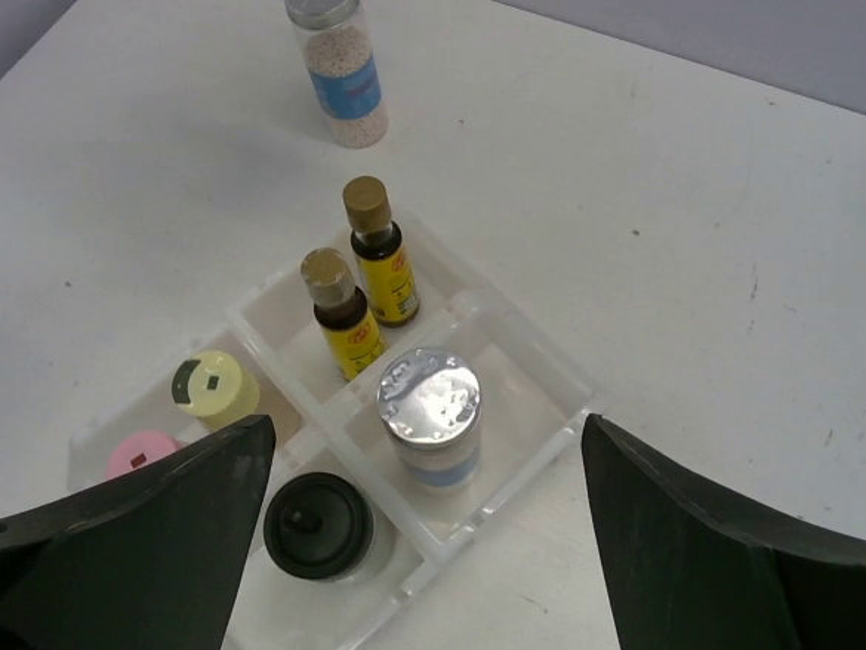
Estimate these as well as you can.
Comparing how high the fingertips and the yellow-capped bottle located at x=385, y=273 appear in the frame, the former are lower.
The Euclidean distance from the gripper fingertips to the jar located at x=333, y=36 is 431 mm.
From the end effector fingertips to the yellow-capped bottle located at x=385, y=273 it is 286 mm.
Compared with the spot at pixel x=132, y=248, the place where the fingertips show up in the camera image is lower.
